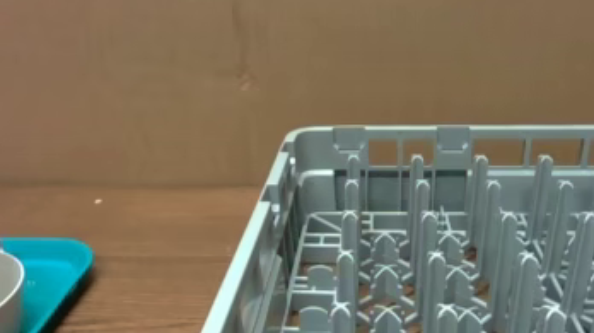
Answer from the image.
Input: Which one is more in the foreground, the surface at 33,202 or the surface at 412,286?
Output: the surface at 412,286
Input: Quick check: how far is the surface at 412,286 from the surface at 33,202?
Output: 451 mm
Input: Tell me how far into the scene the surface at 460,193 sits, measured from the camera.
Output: 508 mm
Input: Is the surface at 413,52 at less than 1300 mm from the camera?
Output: yes
